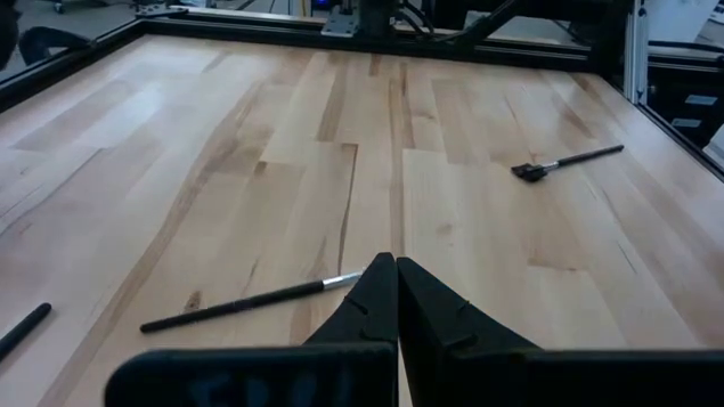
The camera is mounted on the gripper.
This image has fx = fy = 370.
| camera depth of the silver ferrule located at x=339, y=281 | 24 centimetres |
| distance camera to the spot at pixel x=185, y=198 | 29 centimetres |
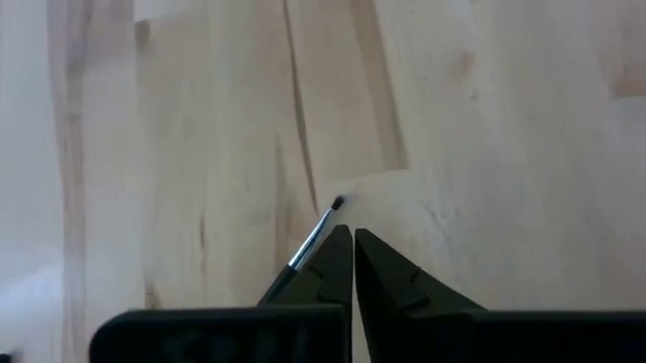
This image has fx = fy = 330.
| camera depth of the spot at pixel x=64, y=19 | 19 centimetres |
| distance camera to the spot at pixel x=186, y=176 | 16 centimetres |
